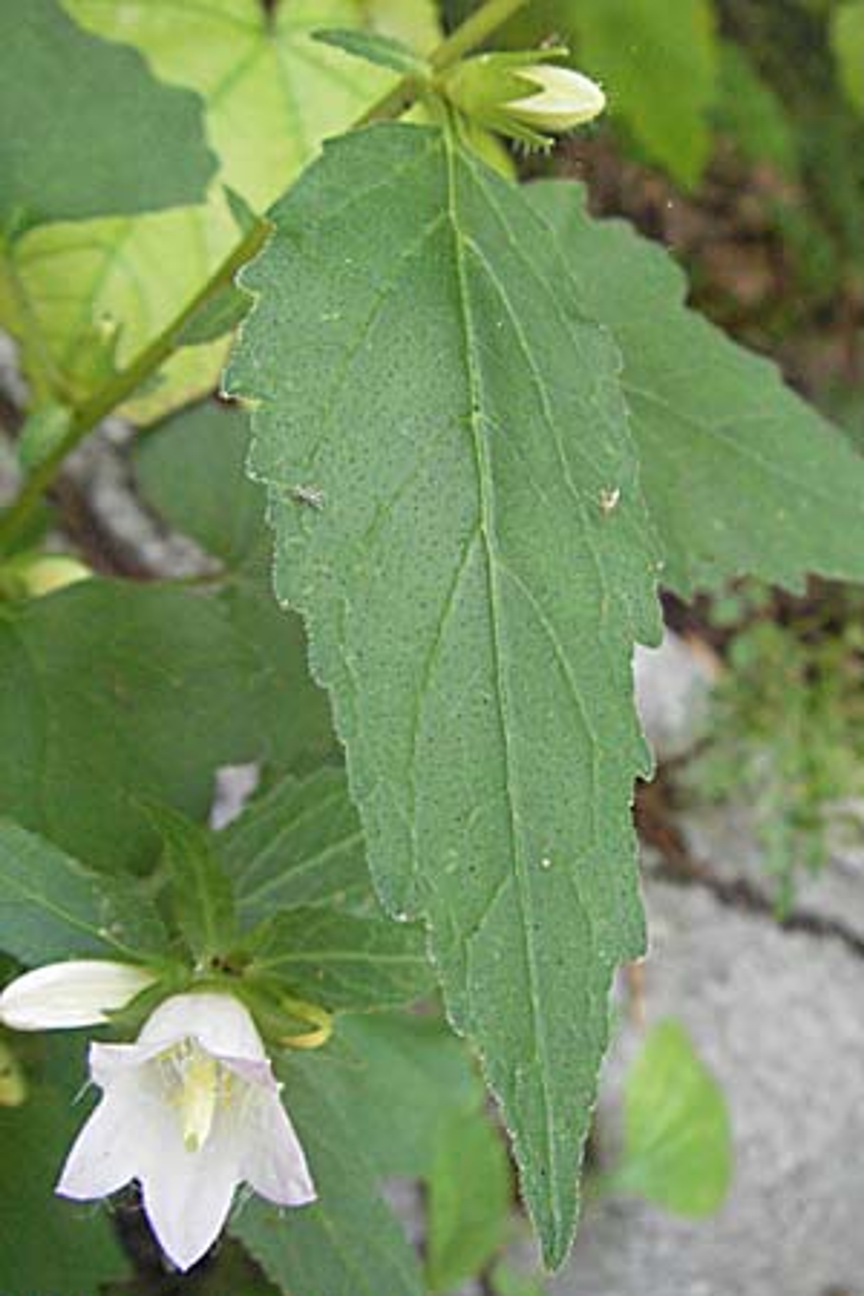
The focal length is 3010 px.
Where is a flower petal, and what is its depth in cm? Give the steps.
Location: (188, 1196)
Opposite edges: (177, 1265), (211, 1139)
Apparent size = sqrt((211 - 177)^2 + (1265 - 1139)^2) = 131 px
Physical size: about 1.3 cm
Distance from the camera = focal length * physical size / apparent size = 3010 * 1.3 / 131 = 29.9 cm
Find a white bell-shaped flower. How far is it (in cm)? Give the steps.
Location: (188, 1124)
Opposite edges: (177, 1265), (200, 995)
Apparent size = sqrt((200 - 177)^2 + (1265 - 995)^2) = 271 px
Physical size: about 2.8 cm
Distance from the camera = focal length * physical size / apparent size = 3010 * 2.8 / 271 = 31.1 cm
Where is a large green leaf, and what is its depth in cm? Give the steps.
Location: (462, 594)
Opposite edges: (384, 128), (565, 1251)
Apparent size = sqrt((565 - 384)^2 + (1251 - 128)^2) = 1137 px
Physical size: about 11.2 cm
Distance from the camera = focal length * physical size / apparent size = 3010 * 11.2 / 1137 = 29.6 cm
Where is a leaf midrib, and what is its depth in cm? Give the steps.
Location: (496, 640)
Opposite edges: (444, 131), (557, 1228)
Apparent size = sqrt((557 - 444)^2 + (1228 - 131)^2) = 1103 px
Physical size: about 11.0 cm
Distance from the camera = focal length * physical size / apparent size = 3010 * 11.0 / 1103 = 30.0 cm
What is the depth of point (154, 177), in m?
0.38
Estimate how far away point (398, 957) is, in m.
0.33
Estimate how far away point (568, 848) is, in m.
0.29
